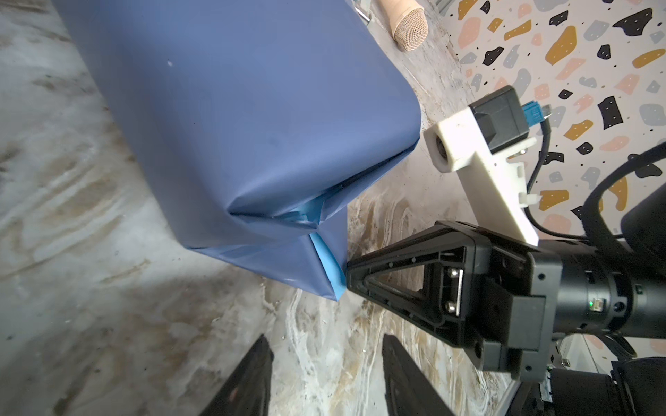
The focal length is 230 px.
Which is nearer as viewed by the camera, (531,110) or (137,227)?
(137,227)

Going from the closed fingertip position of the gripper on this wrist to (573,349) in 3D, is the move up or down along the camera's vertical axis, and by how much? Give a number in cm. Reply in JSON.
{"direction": "down", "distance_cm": 17.4}

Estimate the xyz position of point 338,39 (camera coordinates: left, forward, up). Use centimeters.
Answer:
(-0.5, 11.7, 8.5)

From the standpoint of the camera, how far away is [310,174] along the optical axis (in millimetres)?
89

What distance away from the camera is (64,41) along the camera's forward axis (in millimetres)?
119

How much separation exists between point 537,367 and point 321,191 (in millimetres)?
136

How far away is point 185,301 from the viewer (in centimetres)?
11.7

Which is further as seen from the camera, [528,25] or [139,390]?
[528,25]

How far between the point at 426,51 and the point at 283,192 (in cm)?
50.4

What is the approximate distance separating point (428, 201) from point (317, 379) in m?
0.223

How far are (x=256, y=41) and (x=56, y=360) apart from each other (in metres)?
0.138

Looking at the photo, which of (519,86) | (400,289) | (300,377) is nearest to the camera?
(300,377)

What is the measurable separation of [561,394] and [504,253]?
0.289 m

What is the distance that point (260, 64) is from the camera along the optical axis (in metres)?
0.088

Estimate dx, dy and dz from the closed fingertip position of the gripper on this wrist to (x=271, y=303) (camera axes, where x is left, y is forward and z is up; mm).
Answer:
(34, 47, 4)

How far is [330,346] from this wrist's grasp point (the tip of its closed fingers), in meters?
0.067

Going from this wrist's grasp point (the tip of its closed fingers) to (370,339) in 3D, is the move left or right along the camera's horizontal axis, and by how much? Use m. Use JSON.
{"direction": "right", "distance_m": 0.033}

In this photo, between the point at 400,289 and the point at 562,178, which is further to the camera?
the point at 562,178

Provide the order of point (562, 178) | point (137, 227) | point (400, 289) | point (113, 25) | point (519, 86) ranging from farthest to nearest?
point (519, 86), point (562, 178), point (400, 289), point (137, 227), point (113, 25)

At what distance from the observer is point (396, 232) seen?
23.0 centimetres

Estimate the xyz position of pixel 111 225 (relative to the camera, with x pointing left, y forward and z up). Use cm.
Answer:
(10.2, 10.9, -0.2)

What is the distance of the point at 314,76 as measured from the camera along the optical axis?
9.9 centimetres

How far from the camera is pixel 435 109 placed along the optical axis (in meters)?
0.385

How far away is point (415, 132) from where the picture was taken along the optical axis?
5.07 inches

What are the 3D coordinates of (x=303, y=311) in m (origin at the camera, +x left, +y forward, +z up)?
(0.016, 0.152, -0.055)

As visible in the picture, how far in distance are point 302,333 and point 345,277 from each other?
0.148 ft

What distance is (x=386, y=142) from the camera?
4.45 inches
